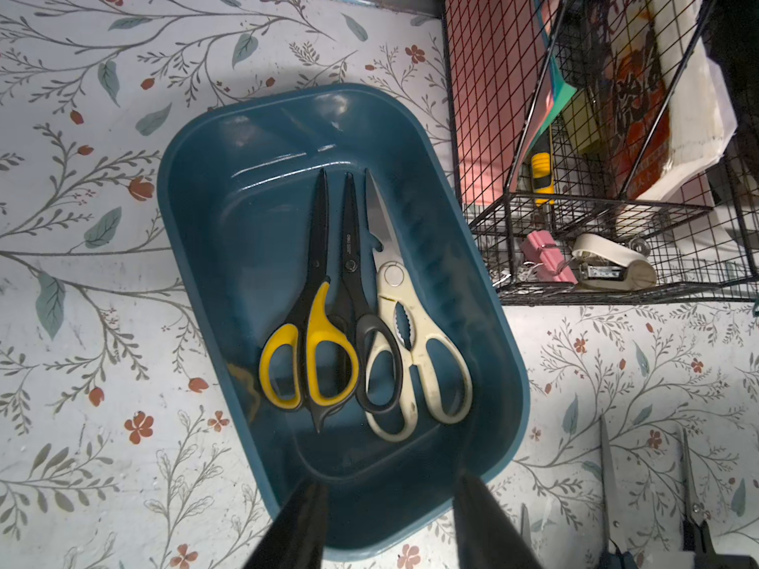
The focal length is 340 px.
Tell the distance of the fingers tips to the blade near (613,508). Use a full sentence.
From the fingertips, the distance to the blade near (613,508) comes to 28.4 centimeters.
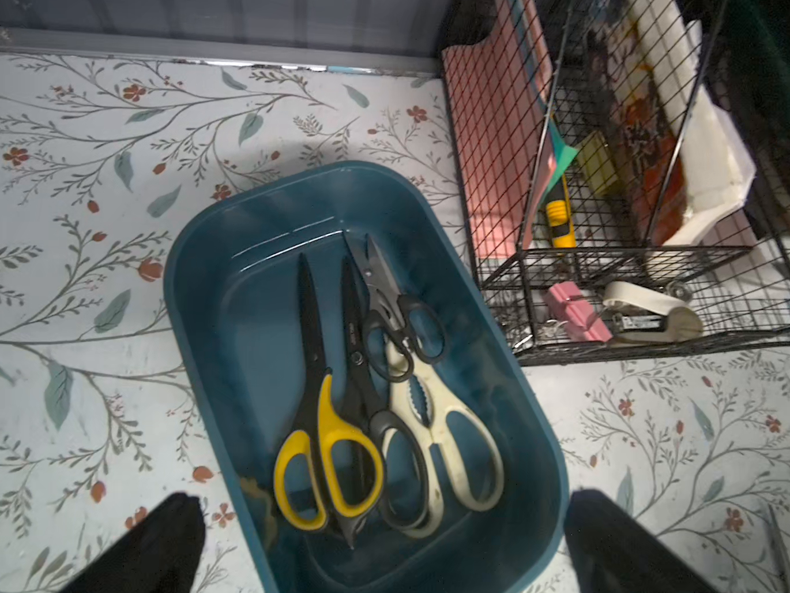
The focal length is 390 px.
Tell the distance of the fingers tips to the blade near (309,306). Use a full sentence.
From the fingertips, the distance to the blade near (309,306) comes to 19.3 centimeters.
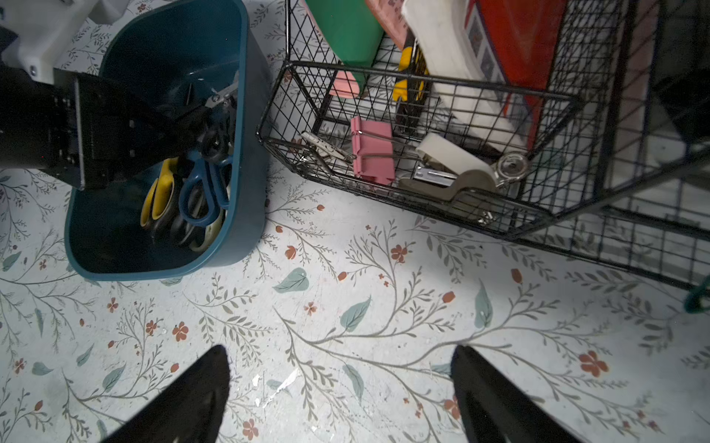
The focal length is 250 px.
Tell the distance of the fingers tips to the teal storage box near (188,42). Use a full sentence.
From the fingertips, the distance to the teal storage box near (188,42) comes to 32.2 centimeters.
